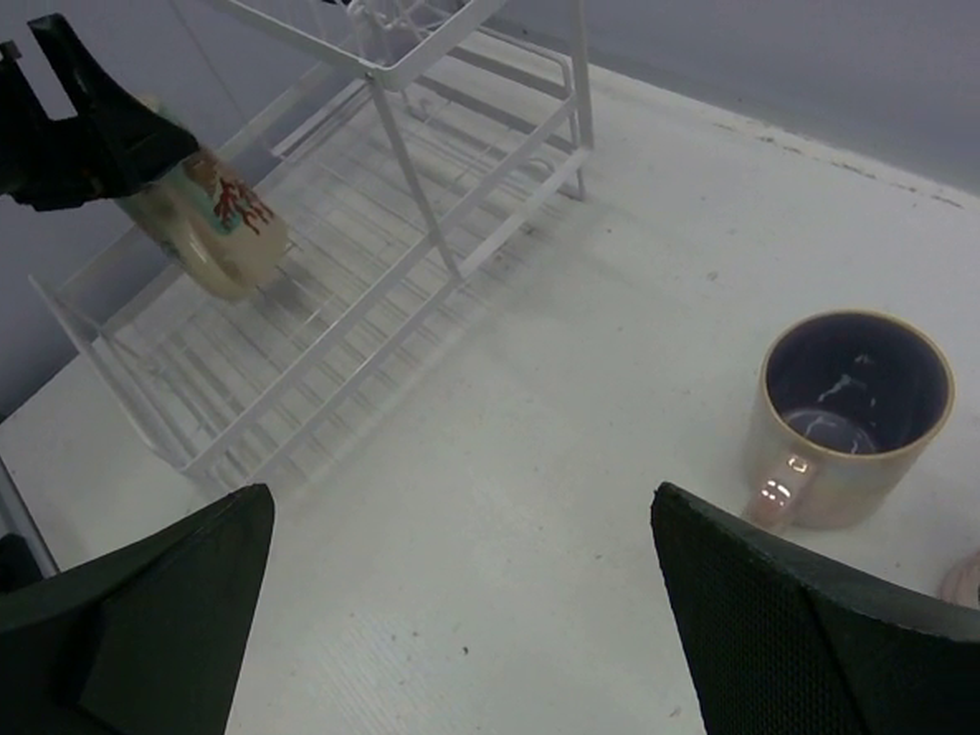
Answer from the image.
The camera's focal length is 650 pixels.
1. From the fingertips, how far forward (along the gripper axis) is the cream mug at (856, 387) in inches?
The cream mug at (856, 387): 6.5 inches.
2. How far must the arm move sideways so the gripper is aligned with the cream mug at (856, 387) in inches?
Around 9.0 inches to the right.
